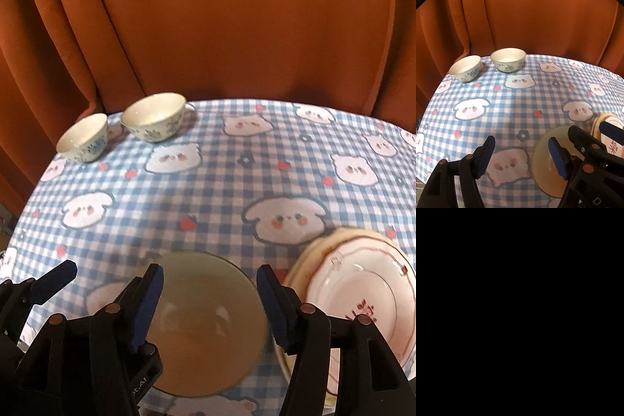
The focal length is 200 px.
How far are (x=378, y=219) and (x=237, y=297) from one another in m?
0.269

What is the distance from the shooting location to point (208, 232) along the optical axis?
10.25 inches

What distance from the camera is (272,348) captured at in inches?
6.83

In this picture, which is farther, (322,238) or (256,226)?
(256,226)

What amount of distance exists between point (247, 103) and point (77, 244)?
0.456 m

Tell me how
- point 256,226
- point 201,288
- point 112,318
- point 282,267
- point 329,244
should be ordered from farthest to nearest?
point 256,226 > point 282,267 > point 329,244 > point 201,288 > point 112,318

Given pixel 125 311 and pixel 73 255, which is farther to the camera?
pixel 73 255

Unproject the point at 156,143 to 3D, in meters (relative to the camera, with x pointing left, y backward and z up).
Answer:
(0.101, -0.378, 0.126)

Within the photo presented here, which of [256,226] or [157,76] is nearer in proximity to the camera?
[256,226]

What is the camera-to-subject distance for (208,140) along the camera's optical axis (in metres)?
0.364

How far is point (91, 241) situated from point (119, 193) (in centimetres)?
9.2

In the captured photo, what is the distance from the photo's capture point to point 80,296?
22.3cm

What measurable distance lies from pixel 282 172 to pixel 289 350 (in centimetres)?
28.2

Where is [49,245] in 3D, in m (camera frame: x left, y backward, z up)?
(0.282, -0.275, -0.063)

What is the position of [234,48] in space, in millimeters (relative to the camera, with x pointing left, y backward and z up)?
(-55, -329, 338)

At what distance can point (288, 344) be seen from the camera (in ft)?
0.199

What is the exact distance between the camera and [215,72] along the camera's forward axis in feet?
1.273

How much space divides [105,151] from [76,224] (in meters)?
0.182

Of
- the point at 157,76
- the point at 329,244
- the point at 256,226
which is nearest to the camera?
the point at 329,244

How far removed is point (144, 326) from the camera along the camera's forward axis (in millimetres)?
75

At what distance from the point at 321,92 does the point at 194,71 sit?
12.13 inches

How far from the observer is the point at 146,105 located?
0.366 metres

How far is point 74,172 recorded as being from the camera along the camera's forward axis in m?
0.371
